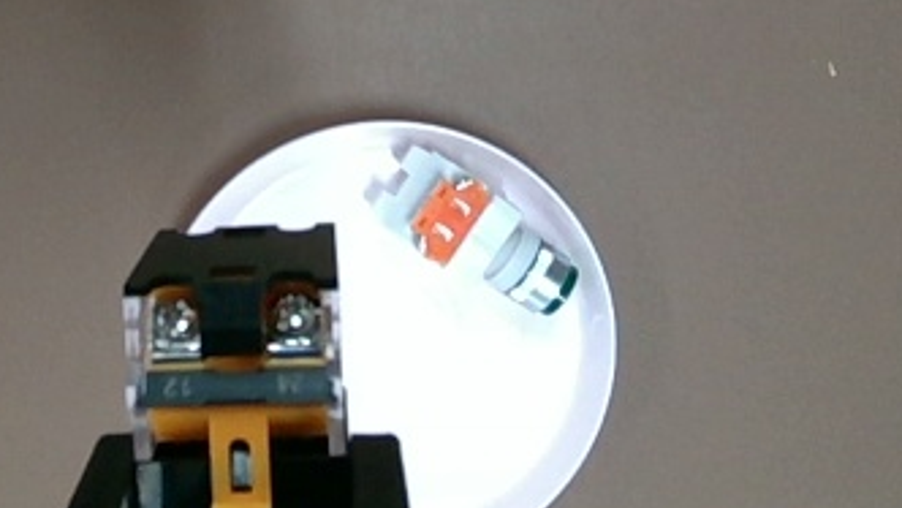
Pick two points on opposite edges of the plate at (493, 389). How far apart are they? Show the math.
Actual size ≈ 17.3 cm
Opposite edges: (316, 132), (574, 475)
Apparent size = √((574 − 316)² + (475 − 132)²) = 429 px
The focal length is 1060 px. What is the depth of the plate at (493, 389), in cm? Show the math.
Depth = focal length × actual size / apparent size = 1060 × 17.3 / 429 = 42.7 cm
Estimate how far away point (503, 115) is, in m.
0.428
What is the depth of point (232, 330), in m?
0.138
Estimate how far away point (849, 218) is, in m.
0.434
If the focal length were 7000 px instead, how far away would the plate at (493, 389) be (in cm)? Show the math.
Depth = focal length × actual size / apparent size = 7000 × 17.3 / 429 = 282.3 cm
